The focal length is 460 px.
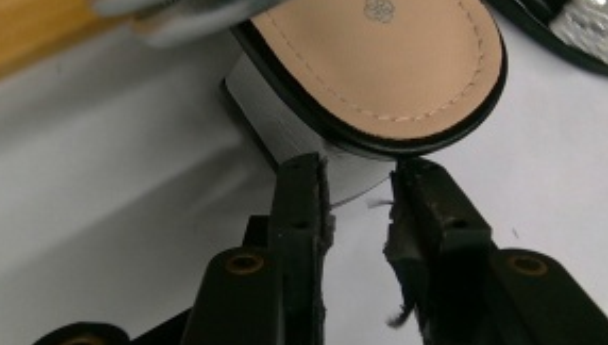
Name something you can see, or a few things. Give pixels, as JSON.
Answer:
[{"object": "tan insole", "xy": [379, 52]}, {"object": "grey heel block", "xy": [356, 179]}]

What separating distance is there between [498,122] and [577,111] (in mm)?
38

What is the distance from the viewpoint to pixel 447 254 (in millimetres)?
75

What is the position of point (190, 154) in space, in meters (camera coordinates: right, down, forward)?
(-0.036, -0.006, 0.146)

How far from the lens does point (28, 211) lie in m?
0.133

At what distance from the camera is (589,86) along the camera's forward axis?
0.607ft

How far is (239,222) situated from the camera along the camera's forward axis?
0.475 ft

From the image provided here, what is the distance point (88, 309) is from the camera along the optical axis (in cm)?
13.1

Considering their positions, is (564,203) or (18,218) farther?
(564,203)

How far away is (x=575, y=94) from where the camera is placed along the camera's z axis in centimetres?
18.3

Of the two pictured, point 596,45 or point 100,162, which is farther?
point 596,45

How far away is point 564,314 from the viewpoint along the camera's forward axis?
5.9 cm

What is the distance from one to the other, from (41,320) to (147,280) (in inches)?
1.14

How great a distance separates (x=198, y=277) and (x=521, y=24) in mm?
152

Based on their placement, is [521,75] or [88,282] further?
[521,75]

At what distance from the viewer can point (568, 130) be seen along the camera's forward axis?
0.178 meters

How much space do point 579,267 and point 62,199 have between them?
176 mm

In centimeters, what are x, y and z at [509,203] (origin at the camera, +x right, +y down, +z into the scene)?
(7.5, 1.1, 16.6)
